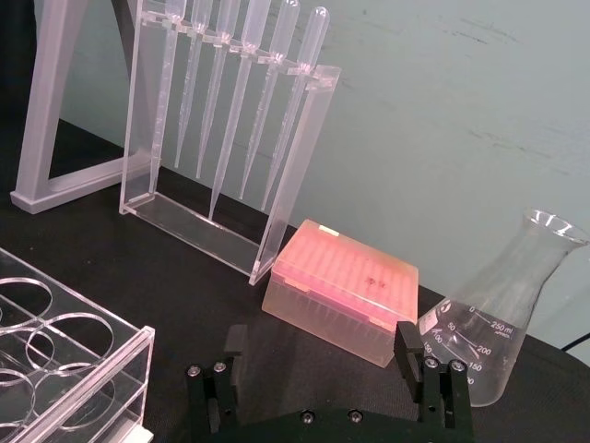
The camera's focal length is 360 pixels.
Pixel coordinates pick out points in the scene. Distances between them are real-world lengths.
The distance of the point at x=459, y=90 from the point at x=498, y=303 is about 44 centimetres.
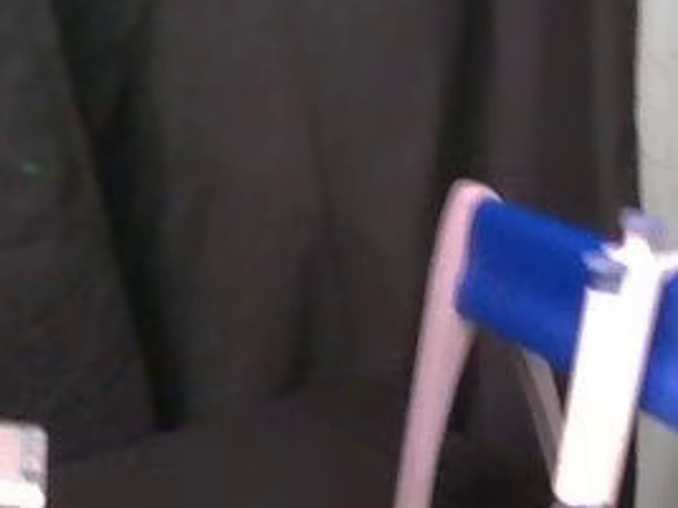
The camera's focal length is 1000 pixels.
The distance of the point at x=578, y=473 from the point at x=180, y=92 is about 53 centimetres.
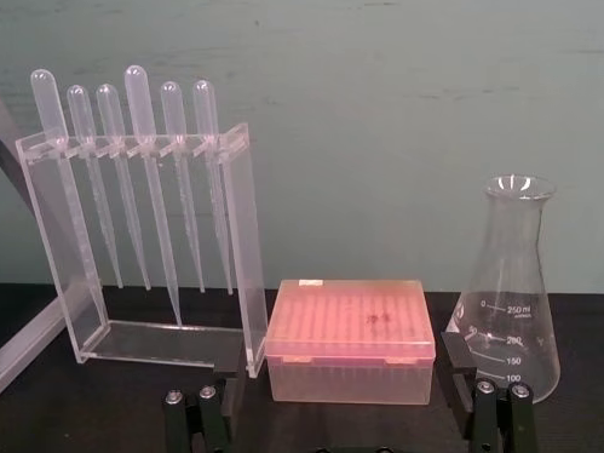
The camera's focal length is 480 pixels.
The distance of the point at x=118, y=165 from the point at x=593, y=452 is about 37 centimetres.
